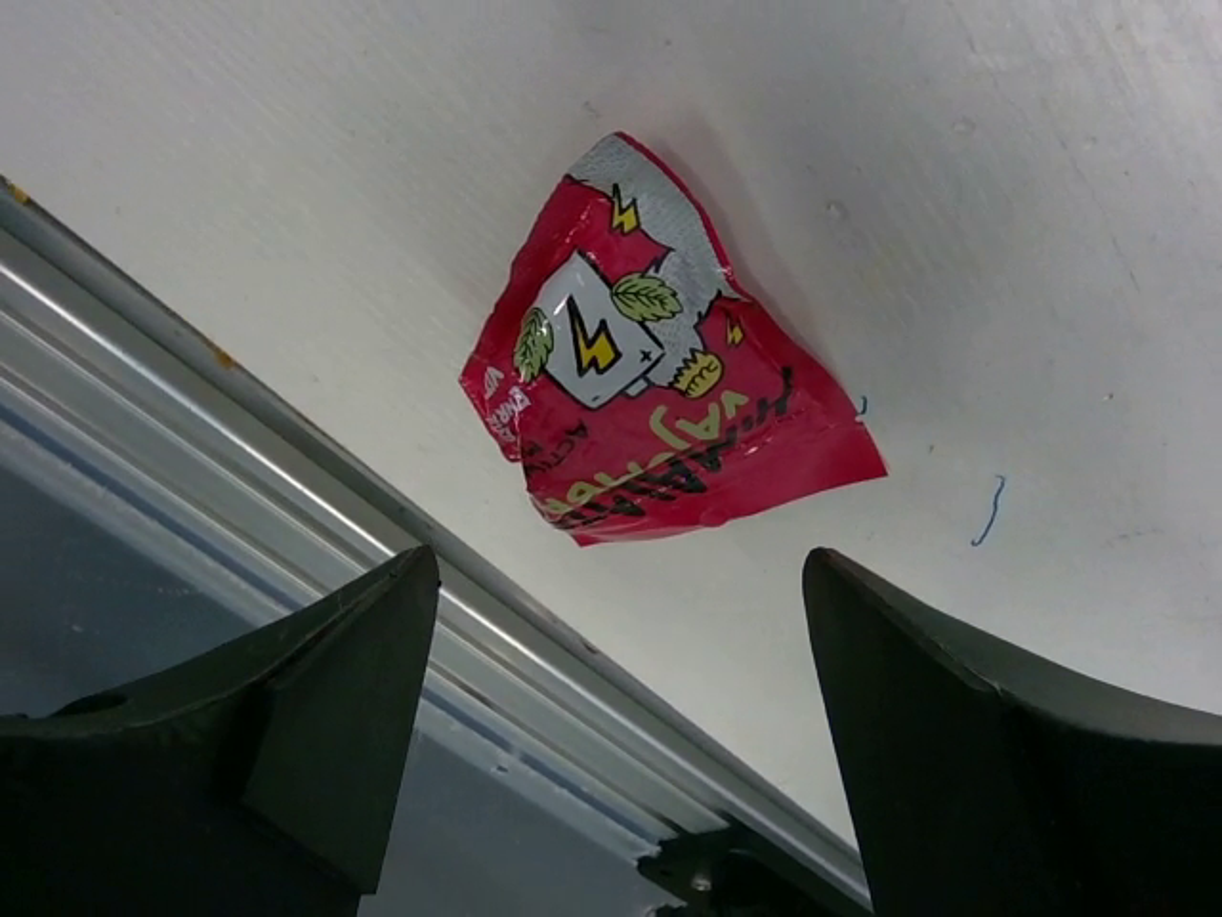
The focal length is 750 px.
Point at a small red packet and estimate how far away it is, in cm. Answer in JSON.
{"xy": [650, 409], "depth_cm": 15.5}
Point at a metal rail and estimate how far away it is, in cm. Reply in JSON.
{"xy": [287, 507], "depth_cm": 23.9}
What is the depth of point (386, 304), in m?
0.183
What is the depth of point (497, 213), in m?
0.160
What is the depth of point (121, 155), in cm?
17.2
